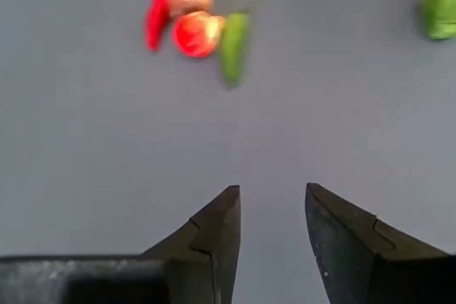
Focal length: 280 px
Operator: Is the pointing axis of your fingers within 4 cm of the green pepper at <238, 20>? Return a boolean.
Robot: False
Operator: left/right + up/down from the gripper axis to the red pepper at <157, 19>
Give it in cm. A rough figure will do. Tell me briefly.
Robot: You'd move 7 cm left and 7 cm up.
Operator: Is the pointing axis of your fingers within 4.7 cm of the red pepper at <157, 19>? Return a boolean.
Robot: False
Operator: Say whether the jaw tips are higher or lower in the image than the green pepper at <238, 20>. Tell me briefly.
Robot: In the image, the jaw tips appear lower than the green pepper at <238, 20>.
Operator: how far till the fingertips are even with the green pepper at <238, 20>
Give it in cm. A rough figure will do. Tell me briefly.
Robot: 11 cm more.
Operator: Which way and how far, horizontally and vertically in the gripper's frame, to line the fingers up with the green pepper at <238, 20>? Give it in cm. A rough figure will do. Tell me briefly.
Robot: Move 2 cm left and 7 cm up.
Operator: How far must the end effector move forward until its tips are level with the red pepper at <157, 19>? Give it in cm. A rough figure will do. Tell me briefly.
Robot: Roughly 11 cm.
